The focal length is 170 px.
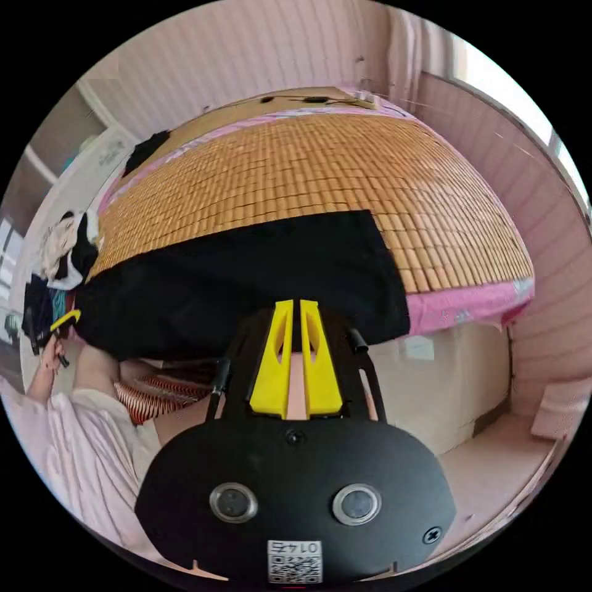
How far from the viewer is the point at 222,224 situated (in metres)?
0.356

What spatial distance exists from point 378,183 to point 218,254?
1.327ft

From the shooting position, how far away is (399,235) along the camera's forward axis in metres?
0.289

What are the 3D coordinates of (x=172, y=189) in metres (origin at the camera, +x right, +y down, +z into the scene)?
(-0.448, -0.408, 0.458)

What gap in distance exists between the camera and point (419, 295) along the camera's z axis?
0.263 m

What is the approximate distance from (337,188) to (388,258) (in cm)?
20.3

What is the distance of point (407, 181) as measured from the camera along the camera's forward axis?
12.82 inches

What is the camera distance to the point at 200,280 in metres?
0.317

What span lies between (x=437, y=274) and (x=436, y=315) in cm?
7.8

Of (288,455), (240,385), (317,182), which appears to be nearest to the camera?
(288,455)

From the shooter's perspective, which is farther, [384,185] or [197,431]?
[384,185]

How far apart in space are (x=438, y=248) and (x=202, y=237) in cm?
51.2

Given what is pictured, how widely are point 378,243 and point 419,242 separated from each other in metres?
0.096

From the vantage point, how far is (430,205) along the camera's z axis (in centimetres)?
30.0

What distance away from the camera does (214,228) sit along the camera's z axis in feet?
1.173

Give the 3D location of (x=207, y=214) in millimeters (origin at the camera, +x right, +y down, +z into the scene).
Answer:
(-223, -219, 374)

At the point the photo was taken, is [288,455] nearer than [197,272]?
Yes

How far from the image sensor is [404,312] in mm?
264

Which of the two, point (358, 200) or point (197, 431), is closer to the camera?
point (197, 431)

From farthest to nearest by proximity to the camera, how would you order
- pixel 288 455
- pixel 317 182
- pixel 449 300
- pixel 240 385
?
pixel 317 182
pixel 449 300
pixel 240 385
pixel 288 455

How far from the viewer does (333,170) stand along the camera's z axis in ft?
1.174

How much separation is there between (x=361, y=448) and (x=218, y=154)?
31.61 inches

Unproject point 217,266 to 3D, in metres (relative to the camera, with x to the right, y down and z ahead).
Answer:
(-0.154, -0.069, 0.317)
